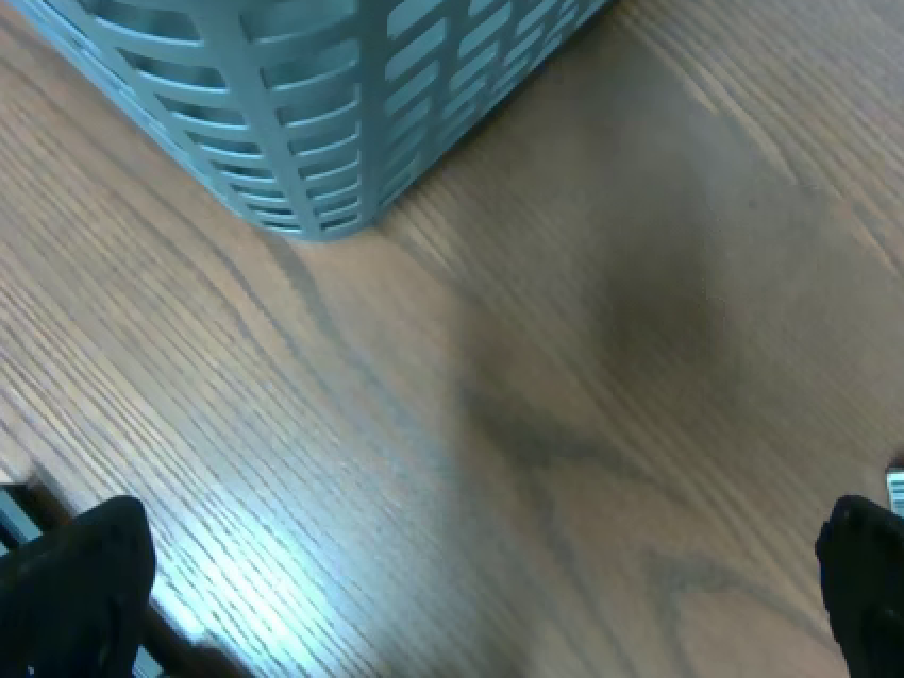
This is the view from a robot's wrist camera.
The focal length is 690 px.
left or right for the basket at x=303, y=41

Left!

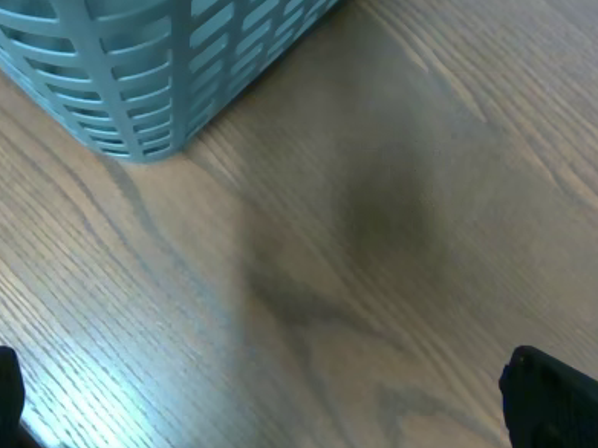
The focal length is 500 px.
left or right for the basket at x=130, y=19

Left!

